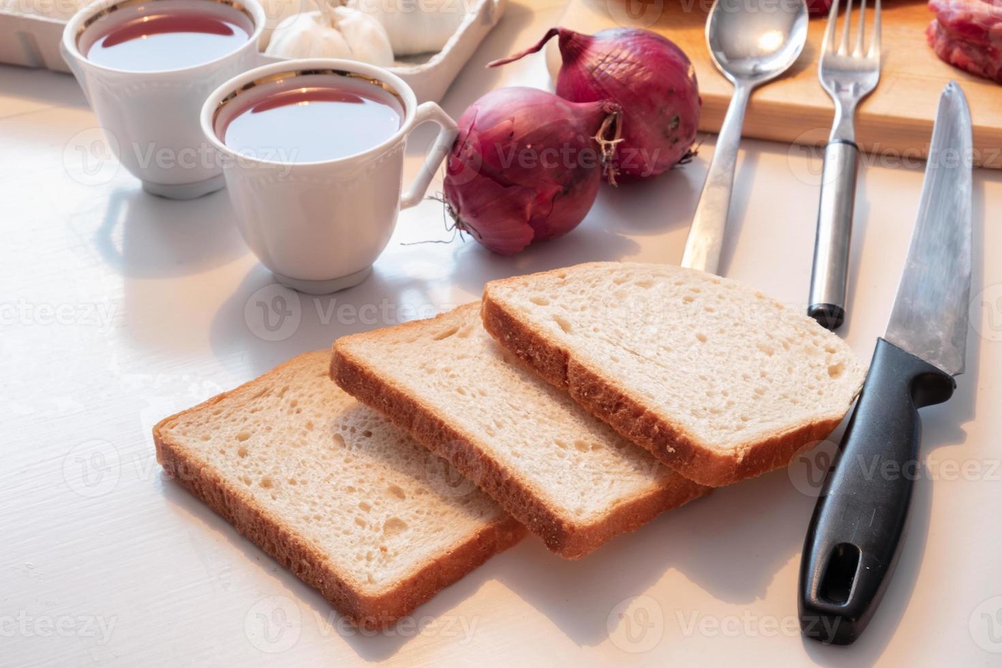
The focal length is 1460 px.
1. Depth reading at the kitchen knife at pixel <895, 401>? Answer in cm. A rough figure will do. Write numbers in words.
Forty-nine centimetres
2. In terms of distance from the camera, does point <291, 434> exceed the red onion at pixel <634, 90>? (yes/no)
No
3. What is the depth value of the slice of white bread at pixel <679, 362>? Answer in cm. A rough figure will do. Write numbers in words.
Fifty-one centimetres
4. Say which is nearer to the lens: the white ceramic teacup at pixel <322, 194> or point <876, 574>.
Point <876, 574>
5. Find the depth of point <26, 304>. Answer in cm. A rough figure will do. Write numbers in words.
Fifty-eight centimetres
